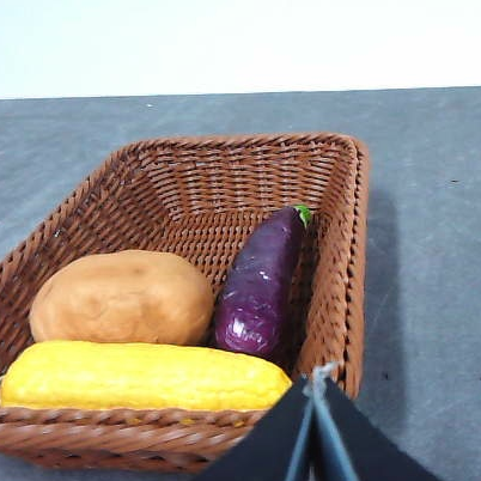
If you extend the line from the brown potato through the purple eggplant beyond the purple eggplant, does it keep heading left or right horizontally?
right

The yellow corn cob would linger in the frame longest under a pan in which direction, left or right?
left

If you counted objects on each side of the photo's vertical midline, which side's count, right or left, would include the yellow corn cob?
left

Supposing the image were spun a quarter turn twice, would the brown potato lie to the right or left of the purple eggplant?
right

